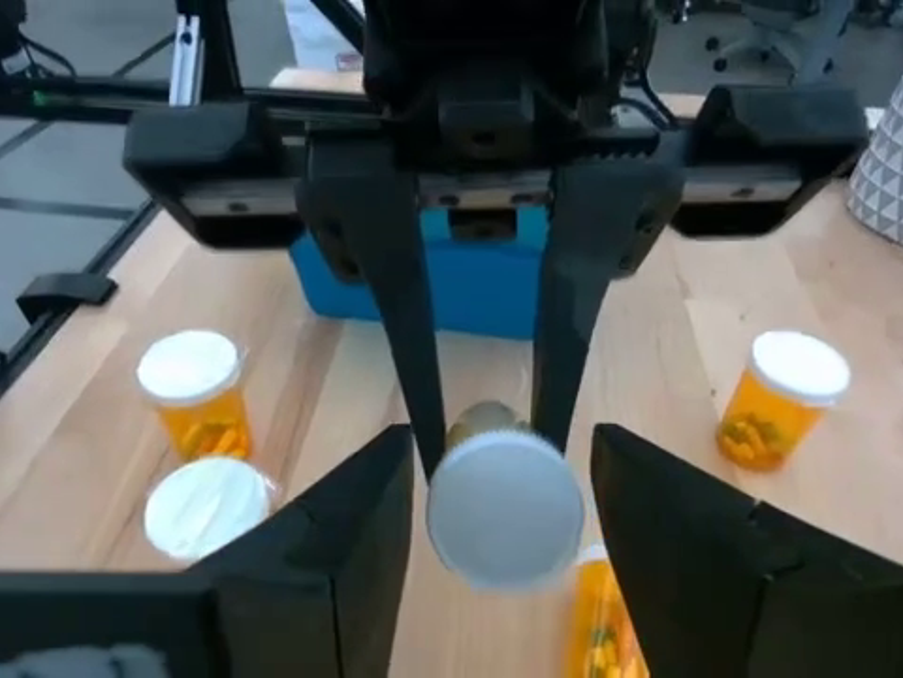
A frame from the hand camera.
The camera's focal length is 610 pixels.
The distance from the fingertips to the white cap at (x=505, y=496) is 0.01 m.
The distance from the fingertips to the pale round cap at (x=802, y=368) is 0.24 m.
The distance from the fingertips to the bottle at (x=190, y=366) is 0.22 m.
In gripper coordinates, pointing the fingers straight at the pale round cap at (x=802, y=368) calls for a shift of 0.16 m right and 0.06 m down.
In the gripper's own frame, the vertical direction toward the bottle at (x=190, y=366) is down.
